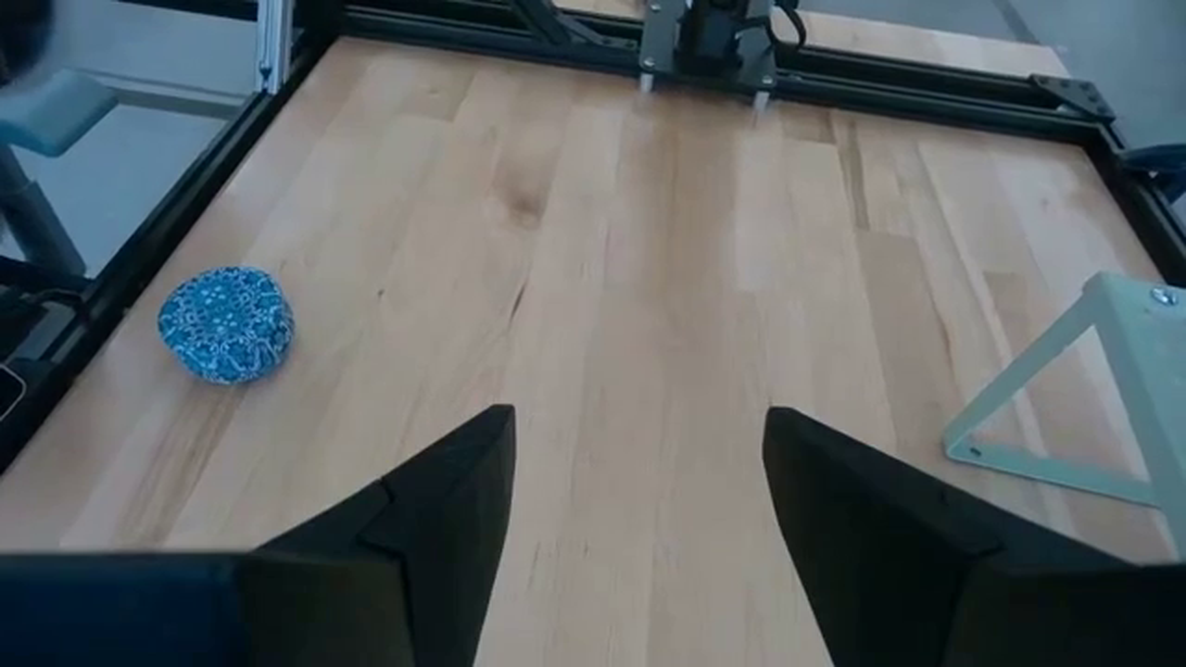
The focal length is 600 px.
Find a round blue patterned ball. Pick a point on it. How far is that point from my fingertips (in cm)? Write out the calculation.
Where the fingertips would meet: pixel (648, 432), depth ≈ 10.9 cm
Round blue patterned ball: pixel (225, 323), depth ≈ 31.6 cm
Ahead = object depth − fingertip depth = 31.6 − 10.9 = 20.7 cm
Right of the fingertips ≈ -20.4 cm
Down from the fingertips ≈ -2.2 cm
Straight-line distance = √(ahead² + right² + down²) = √(20.7² + (-20.4)² + (-2.2)²) = 29.1 cm
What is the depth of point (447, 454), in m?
0.082
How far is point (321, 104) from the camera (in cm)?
50.1
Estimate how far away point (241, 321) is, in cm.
31.8
